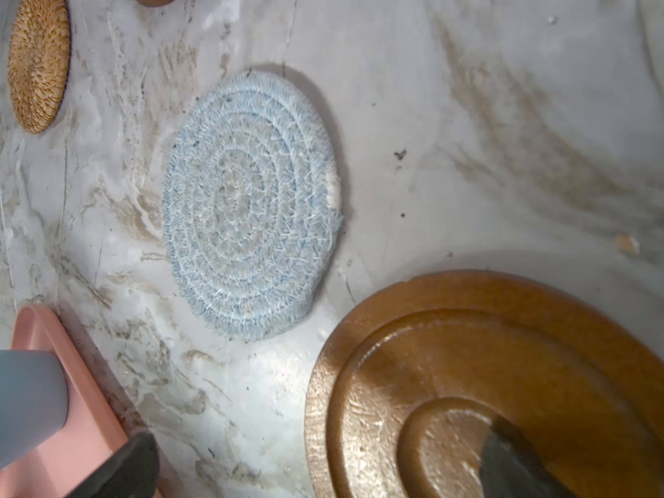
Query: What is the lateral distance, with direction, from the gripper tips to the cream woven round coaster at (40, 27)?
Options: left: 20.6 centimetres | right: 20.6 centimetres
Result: left: 20.6 centimetres
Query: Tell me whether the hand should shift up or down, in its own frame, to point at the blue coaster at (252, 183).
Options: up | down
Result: up
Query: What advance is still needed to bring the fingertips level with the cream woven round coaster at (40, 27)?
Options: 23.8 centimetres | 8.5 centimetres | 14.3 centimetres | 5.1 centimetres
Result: 23.8 centimetres
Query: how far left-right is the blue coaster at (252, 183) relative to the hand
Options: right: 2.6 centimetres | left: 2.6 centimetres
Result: left: 2.6 centimetres
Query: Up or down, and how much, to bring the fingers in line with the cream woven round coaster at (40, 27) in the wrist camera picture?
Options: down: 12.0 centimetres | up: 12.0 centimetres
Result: up: 12.0 centimetres
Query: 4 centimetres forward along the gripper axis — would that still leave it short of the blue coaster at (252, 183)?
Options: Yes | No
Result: Yes
